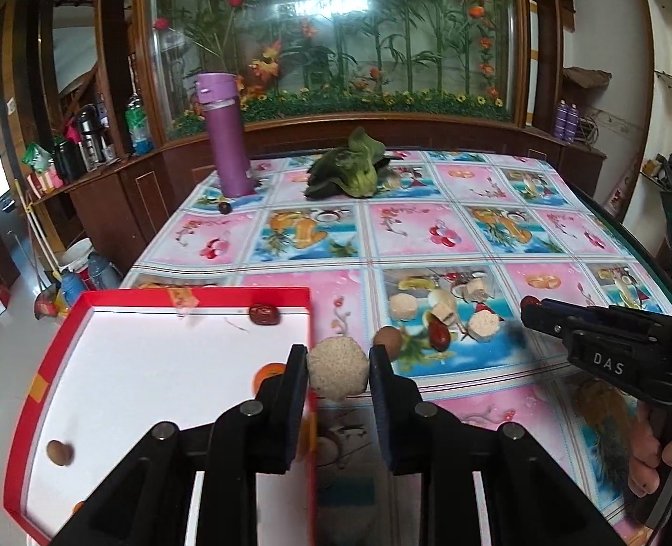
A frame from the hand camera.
Pixel (484, 125) is at a depth of 111.7 centimeters.
From the viewpoint of this photo, pixel (536, 189) is 45.5 centimeters away.
Pixel (185, 140) has a depth from the camera of 111.3 centimeters.
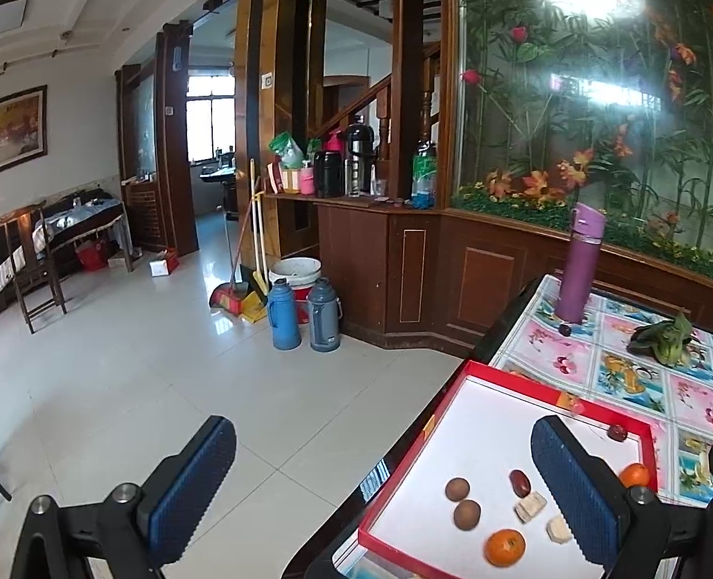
Pixel (207, 292) is at a depth of 246.3 centimeters.
From the viewpoint of this photo, pixel (608, 279) is 115.2 centimeters away.
Pixel (302, 24) has a depth from the camera of 169.3 centimeters.
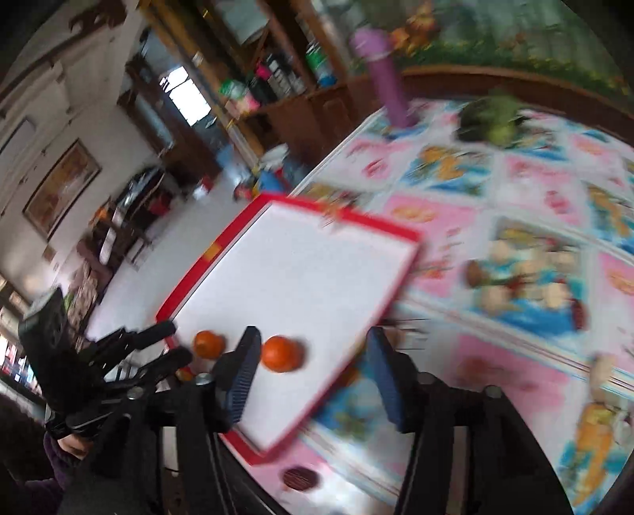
Pixel (438, 323) is at a depth of 18.0 centimeters.
From the viewpoint of this photo, pixel (314, 104) is 120.1 centimeters away.
Pixel (373, 309) has a depth from the camera of 21.1 centimeters.
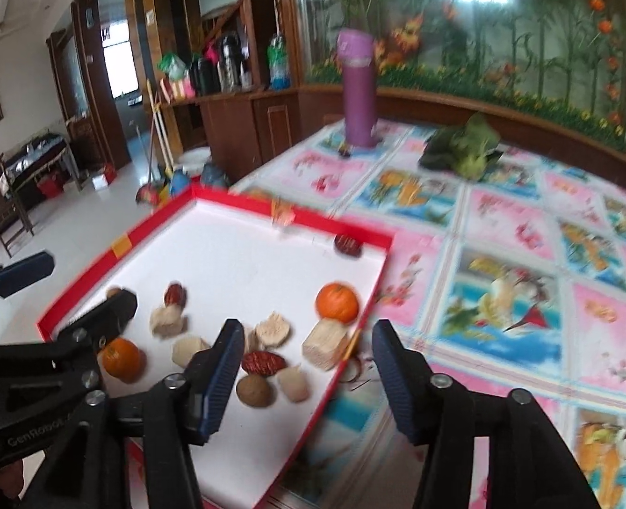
Pixel (468, 413) is at a depth of 6.2 centimeters.
From the viewpoint of this photo, pixel (110, 95) is 238.7 centimeters away.
Pixel (88, 129) has a depth from the camera of 263.0 centimeters.
